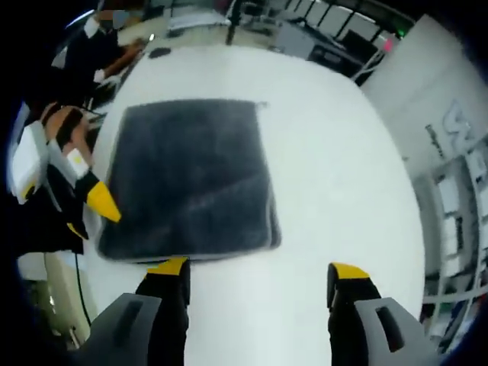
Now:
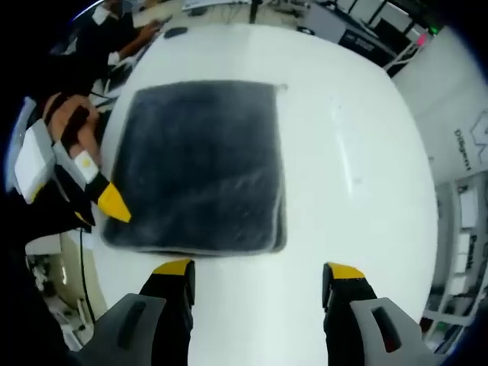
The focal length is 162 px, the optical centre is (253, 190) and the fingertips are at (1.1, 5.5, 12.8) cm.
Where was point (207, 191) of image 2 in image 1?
[203, 199]
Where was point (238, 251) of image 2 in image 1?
[235, 252]
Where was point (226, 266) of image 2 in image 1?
[222, 267]
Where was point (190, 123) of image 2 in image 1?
[180, 138]
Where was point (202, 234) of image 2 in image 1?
[200, 240]
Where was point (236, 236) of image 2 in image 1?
[233, 238]
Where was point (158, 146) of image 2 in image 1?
[151, 159]
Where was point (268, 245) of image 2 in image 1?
[264, 244]
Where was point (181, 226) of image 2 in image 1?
[179, 234]
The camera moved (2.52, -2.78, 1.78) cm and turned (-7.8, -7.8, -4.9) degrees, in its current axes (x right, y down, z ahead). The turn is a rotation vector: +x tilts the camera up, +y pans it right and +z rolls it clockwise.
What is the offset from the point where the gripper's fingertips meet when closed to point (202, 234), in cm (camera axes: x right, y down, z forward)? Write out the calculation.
Same point in image 1: (200, 240)
Lens distortion: small
With the camera's turn undone = (200, 240) rotated by (7.8, 7.8, 4.9) degrees = (222, 212)
Shift in y = 212 - 234 = -22 px
Pixels from centre = 212 - 190 = 22 px
Depth = (focal length * move down - pixels from centre * move ahead) / shift = (162 * (-2.78) - 22 * 1.78) / (-22) = (-450.36 - 39.16) / (-22) = -489.52 / (-22) = 22.3 cm
Right of the camera ≈ -7.5 cm
Down from the camera ≈ 6.4 cm
Offset = (right, down, depth) - fingertips = (-7.5, 6.4, 22.3) - (1.1, 5.5, 12.8) = (-8.6, 0.9, 9.5) cm
Would the fingertips close on that exact spot? no
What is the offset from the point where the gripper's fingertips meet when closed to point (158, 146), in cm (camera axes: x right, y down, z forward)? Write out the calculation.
Same point in image 1: (151, 159)
Lens distortion: noticeable, but triangulation still works here
With the camera's turn undone = (151, 159) rotated by (7.8, 7.8, 4.9) degrees = (180, 131)
Shift in x = 180 - 158 = 22 px
Pixels from centre = 180 - 253 = -73 px
Depth = (focal length * move right - pixels from centre * move ahead) / shift = (162 * 2.52 - (-73) * 1.78) / 22 = (408.24 - (-129.94)) / 22 = 538.18 / 22 = 24.5 cm
Right of the camera ≈ -17.1 cm
Down from the camera ≈ -8.0 cm
Offset = (right, down, depth) - fingertips = (-17.1, -8.0, 24.5) - (1.1, 5.5, 12.8) = (-18.2, -13.5, 11.7) cm
Would the fingertips close on that exact spot? no
